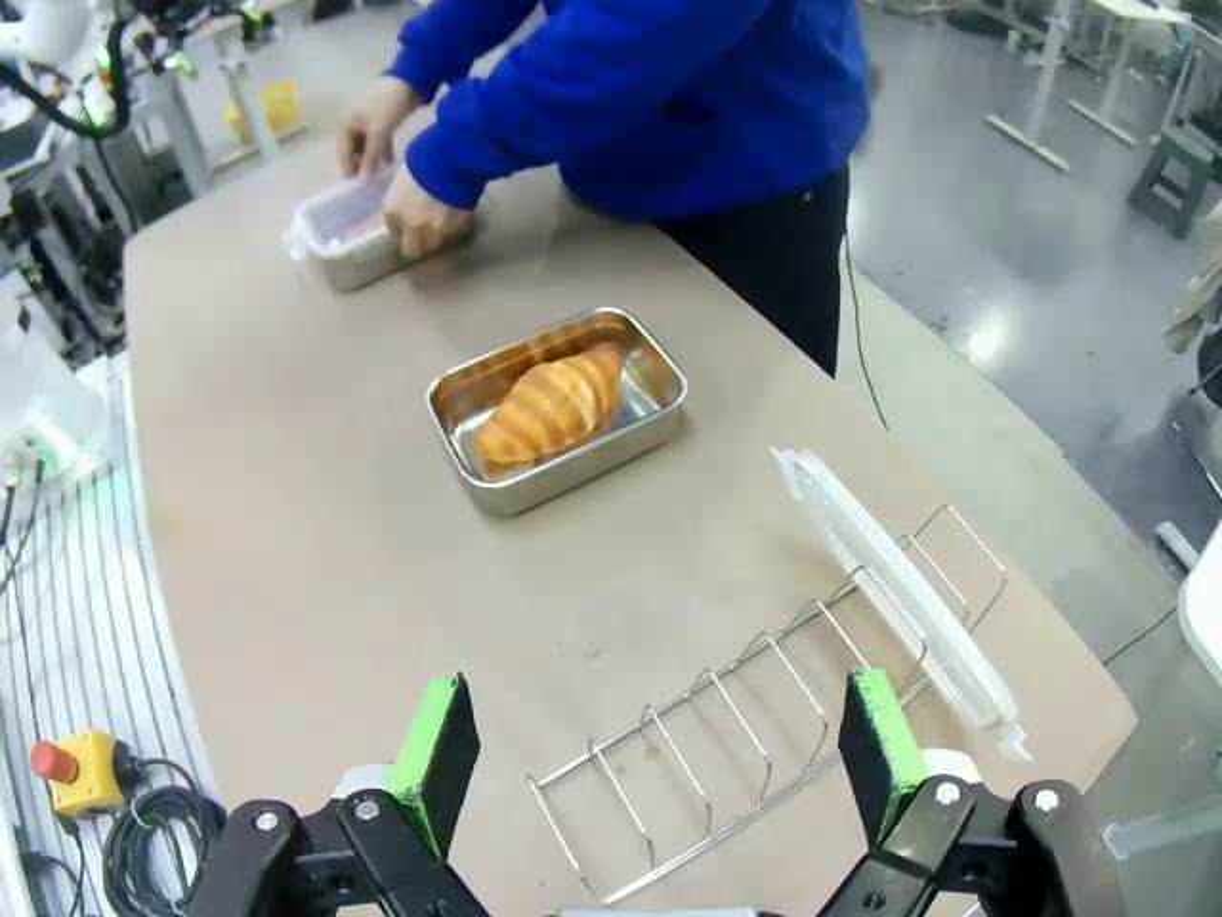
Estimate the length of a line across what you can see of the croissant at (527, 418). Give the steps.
True span: about 12.9 cm
Opposite edges: (476, 442), (618, 377)
Span in the image = sqrt((618 - 476)^2 + (442 - 377)^2) = 156 px
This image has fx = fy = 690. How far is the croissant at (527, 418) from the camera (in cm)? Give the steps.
Depth = focal length * true span / span in the image = 690 * 12.9 / 156 = 57.1 cm
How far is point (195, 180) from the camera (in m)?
1.762
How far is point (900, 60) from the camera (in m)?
3.025
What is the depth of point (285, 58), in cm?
330.4
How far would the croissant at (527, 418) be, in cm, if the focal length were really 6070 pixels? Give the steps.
Depth = focal length * true span / span in the image = 6070 * 12.9 / 156 = 501.9 cm
